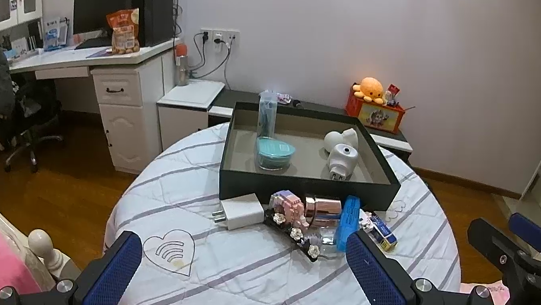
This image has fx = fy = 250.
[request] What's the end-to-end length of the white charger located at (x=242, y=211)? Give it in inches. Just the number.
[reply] 3
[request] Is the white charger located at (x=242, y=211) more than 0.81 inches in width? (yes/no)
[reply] yes
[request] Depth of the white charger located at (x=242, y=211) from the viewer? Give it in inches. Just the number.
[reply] 12
